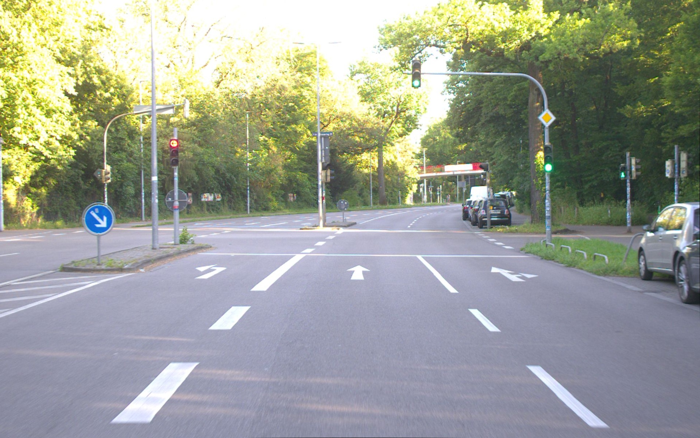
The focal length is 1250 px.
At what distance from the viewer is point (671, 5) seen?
176 ft

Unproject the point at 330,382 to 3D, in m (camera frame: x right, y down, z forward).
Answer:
(-0.15, 1.40, 10.54)

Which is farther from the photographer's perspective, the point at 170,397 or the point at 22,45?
the point at 22,45

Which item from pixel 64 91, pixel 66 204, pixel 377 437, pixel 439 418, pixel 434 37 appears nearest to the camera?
pixel 377 437

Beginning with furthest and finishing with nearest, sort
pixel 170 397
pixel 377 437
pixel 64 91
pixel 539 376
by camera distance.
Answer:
pixel 64 91 > pixel 539 376 > pixel 170 397 > pixel 377 437

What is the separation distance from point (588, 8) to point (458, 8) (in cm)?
857

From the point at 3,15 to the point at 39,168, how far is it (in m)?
8.30

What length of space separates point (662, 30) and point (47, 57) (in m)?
27.0

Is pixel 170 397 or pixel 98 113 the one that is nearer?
pixel 170 397

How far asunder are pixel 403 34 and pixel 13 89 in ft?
58.1

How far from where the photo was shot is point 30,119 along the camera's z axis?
181ft

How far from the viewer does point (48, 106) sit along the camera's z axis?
55182 mm

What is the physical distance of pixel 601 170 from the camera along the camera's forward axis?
69.1 metres

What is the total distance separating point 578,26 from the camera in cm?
5058

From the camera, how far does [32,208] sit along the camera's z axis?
192 ft

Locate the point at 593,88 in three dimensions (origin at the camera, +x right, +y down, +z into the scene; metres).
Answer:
(13.15, -6.67, 66.85)

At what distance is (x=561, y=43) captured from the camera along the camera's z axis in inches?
2019

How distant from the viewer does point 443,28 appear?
168 feet

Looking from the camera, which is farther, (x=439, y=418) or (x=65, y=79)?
(x=65, y=79)

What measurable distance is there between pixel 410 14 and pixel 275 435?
51.3 meters

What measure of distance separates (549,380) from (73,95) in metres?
47.2

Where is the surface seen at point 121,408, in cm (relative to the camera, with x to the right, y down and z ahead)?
(-165, 141, 913)

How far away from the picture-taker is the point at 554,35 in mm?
52841
